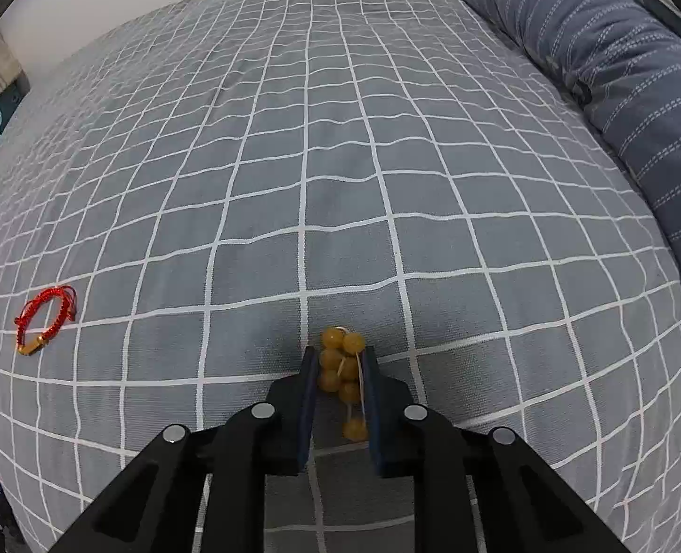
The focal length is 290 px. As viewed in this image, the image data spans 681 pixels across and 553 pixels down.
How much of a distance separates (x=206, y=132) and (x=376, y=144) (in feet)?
0.48

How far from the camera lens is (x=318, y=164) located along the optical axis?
181mm

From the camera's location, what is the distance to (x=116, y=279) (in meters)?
0.14

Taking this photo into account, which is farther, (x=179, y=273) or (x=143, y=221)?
(x=143, y=221)

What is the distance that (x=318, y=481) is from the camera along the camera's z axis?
97mm

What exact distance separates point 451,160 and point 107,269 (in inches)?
9.72

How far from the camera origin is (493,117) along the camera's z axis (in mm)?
220

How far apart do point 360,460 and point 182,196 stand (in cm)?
18.8

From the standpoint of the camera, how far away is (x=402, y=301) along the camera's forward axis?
0.435 feet

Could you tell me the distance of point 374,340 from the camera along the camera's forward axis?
0.12 metres

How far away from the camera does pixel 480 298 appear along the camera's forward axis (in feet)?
0.44

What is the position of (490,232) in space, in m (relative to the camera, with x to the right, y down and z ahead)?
(0.088, -0.026, 0.153)

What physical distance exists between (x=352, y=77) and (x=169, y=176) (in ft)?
0.66

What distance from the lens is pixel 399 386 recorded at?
0.09m

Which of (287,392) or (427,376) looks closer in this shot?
(287,392)

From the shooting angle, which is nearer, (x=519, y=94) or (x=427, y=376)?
(x=427, y=376)

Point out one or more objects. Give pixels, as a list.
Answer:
- yellow bead bracelet [342,365]

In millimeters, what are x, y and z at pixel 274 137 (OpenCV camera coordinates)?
(-50, -107, 200)
